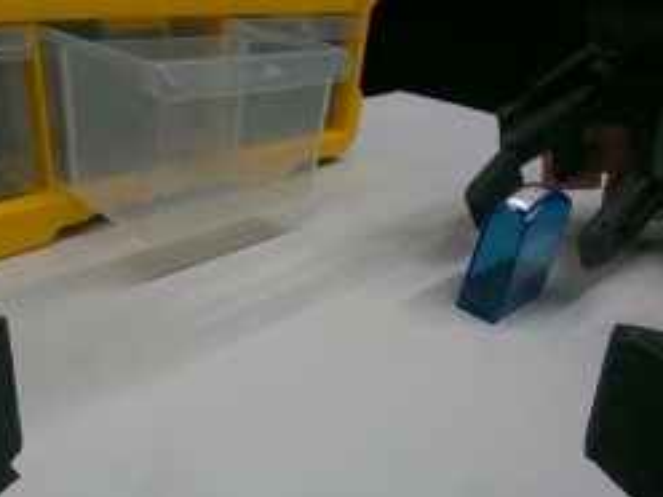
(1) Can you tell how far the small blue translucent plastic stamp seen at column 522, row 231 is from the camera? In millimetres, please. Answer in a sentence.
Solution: The small blue translucent plastic stamp seen at column 522, row 231 is at a depth of 252 millimetres.
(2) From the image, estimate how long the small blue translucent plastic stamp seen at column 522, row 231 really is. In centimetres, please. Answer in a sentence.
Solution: The physical length of the small blue translucent plastic stamp seen at column 522, row 231 comes to roughly 6.5 centimetres.
